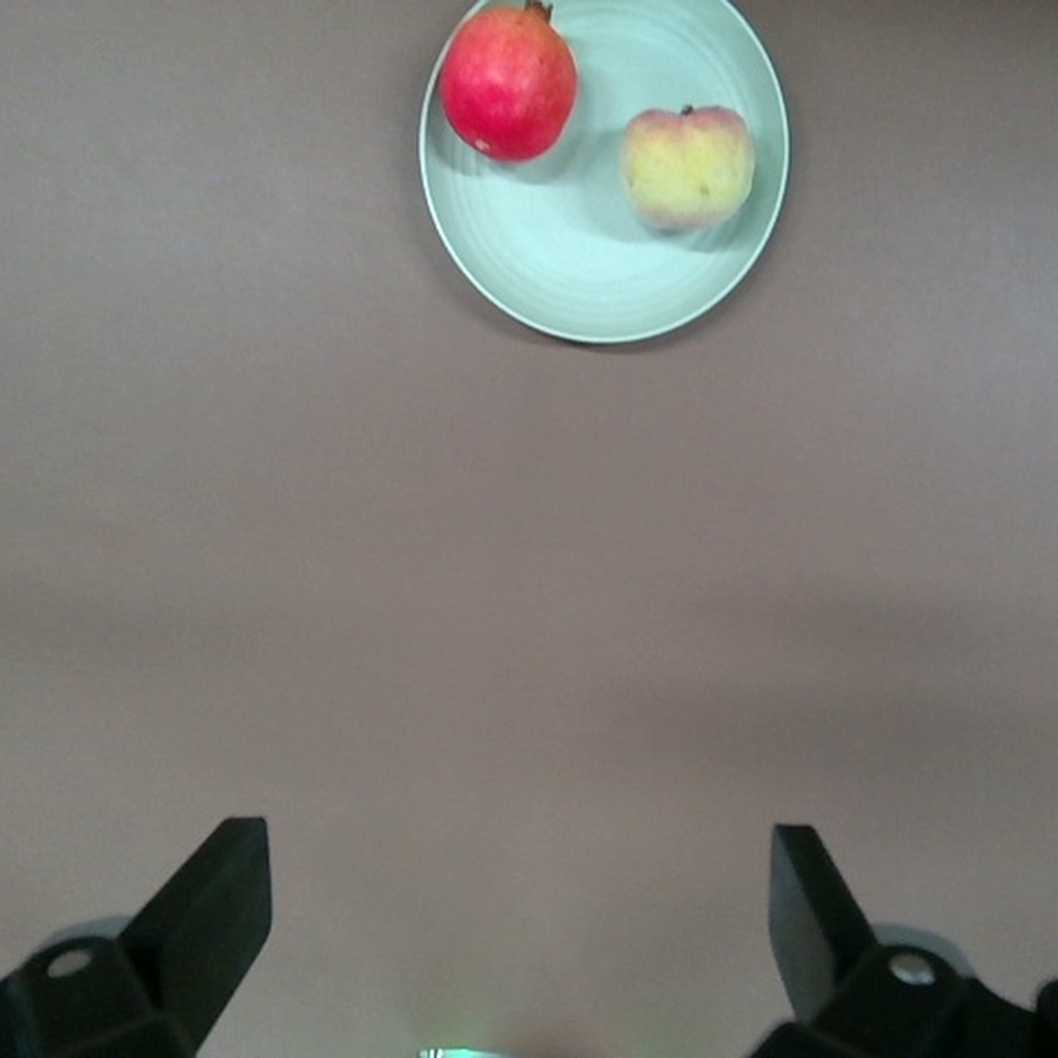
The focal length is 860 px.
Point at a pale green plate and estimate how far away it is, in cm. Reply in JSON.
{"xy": [545, 232], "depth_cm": 54.8}
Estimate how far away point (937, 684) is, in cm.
61.5
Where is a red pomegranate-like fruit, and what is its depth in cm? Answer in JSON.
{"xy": [505, 71], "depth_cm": 46.4}
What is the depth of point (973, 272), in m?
0.56
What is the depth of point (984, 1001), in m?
0.10
